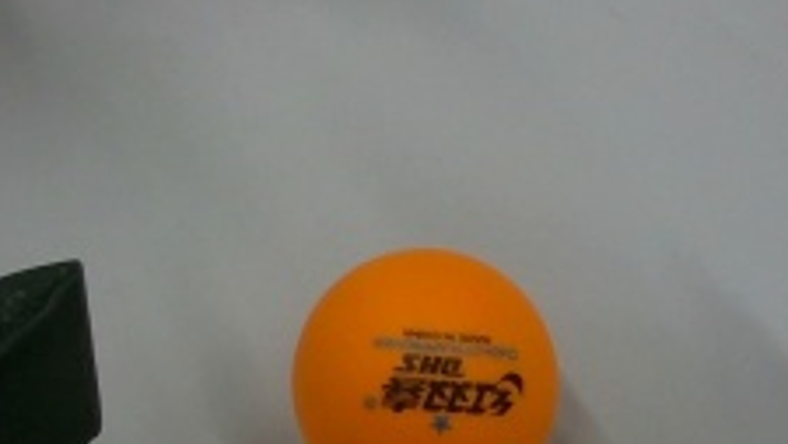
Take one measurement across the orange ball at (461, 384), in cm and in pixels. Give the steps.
Real span: about 3.6 cm
Edges: (295, 384), (555, 384)
Apparent span = 555 - 295 = 260 px
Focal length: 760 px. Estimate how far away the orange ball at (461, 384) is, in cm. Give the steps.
Depth = focal length * real span / apparent span = 760 * 3.6 / 260 = 10.5 cm
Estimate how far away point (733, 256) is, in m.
0.155
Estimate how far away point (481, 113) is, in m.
0.176
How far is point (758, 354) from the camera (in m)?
0.143
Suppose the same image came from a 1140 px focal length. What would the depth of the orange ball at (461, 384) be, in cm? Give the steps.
Depth = focal length * real span / apparent span = 1140 * 3.6 / 260 = 15.8 cm
